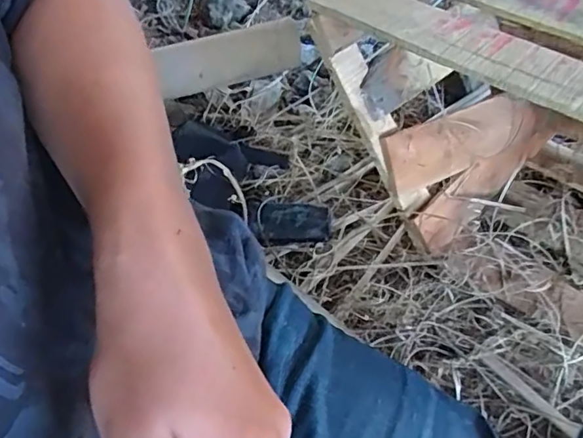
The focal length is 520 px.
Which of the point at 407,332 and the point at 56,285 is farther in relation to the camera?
the point at 407,332

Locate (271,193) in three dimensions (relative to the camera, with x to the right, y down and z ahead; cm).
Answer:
(-3.1, -3.9, 81.3)

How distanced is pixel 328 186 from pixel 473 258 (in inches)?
9.51

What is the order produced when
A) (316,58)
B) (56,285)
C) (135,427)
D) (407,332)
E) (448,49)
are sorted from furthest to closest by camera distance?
(316,58), (407,332), (448,49), (56,285), (135,427)

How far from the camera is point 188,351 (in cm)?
19.2

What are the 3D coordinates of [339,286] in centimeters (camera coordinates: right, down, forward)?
(6.8, 9.5, 73.5)

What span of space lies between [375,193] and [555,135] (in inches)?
12.59

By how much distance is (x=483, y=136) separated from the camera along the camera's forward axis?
2.342ft

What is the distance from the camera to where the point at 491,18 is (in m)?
0.576

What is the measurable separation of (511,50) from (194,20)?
77.1 cm

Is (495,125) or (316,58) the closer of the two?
(495,125)

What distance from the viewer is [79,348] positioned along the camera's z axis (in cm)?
26.8

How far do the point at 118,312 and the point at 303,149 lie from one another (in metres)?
0.688

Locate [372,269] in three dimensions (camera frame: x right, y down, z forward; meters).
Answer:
(0.112, 0.070, 0.721)

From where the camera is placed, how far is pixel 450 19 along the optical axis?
56.6 centimetres

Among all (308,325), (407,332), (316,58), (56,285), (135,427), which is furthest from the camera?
(316,58)

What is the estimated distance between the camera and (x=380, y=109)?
65.6 centimetres

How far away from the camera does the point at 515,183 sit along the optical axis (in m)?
0.788

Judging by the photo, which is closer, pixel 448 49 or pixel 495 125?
pixel 448 49

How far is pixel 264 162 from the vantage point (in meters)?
0.846

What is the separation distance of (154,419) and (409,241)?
0.619 meters

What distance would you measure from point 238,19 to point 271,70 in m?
0.208

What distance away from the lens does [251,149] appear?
855mm
